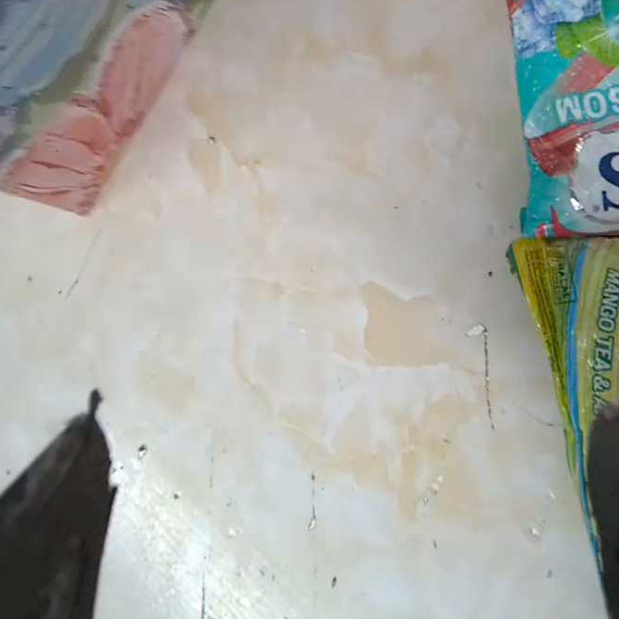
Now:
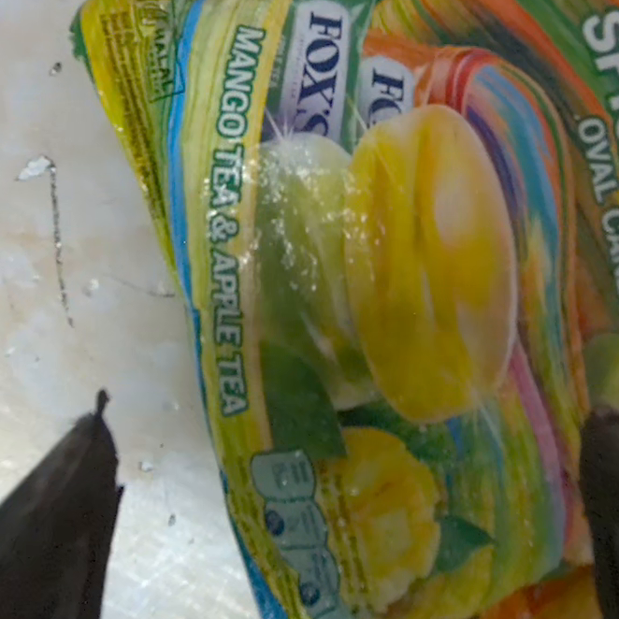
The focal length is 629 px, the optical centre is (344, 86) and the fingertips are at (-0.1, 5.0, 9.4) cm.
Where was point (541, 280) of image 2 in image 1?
out of view
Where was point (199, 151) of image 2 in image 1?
[586, 336]
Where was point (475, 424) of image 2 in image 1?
out of view
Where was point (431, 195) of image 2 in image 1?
out of view
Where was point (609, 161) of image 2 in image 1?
out of view
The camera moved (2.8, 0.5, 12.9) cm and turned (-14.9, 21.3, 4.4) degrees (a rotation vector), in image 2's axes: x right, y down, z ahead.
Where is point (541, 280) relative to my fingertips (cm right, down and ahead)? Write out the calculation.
Same point in image 1: out of view, so can't triangulate
Depth by eye ≈ 11.6 cm
Right of the camera ≈ 3.7 cm
Down from the camera ≈ 3.4 cm
From the fingertips = (right, down, depth) − fingertips = (3.7, 3.4, 11.6) − (-0.1, 5.0, 9.4) = (3.8, -1.6, 2.2) cm
Is that point where the fingertips would close? no
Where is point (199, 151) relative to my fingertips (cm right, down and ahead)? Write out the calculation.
Same point in image 1: (586, 336)
Lens distortion: small
Without the rotation = (586, 336) rotated by (14.9, -21.3, -4.4) degrees = (344, 141)
Parallax in x = 344 − 199 = 145 px
Pixels from centre = 344 − 344 = 0 px
Depth = (focal length × move right − pixels from centre × move ahead) / parallax = (629 × 2.8 − 0 × 12.9) / 145 = (1761.2 − 0) / 145 = 1761.2 / 145 = 12.1 cm
Right of the camera = (x − centre x) × depth / focal length = (199 − 344) × 12.1 / 629 = -2.8 cm
Down from the camera = (y − centre y) × depth / focal length = (151 − 86) × 12.1 / 629 = 1.3 cm
From the fingertips = (right, down, depth) − fingertips = (-2.8, 1.3, 12.1) − (-0.1, 5.0, 9.4) = (-2.7, -3.7, 2.7) cm
Is that point where the fingertips would close? no
